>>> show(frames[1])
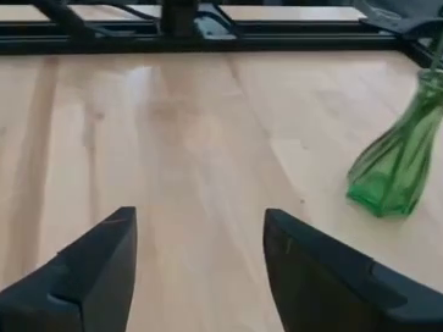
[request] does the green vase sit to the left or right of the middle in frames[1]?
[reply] right
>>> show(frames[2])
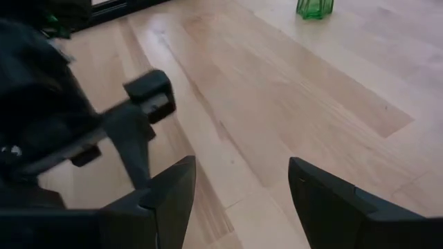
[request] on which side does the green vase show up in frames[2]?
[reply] right
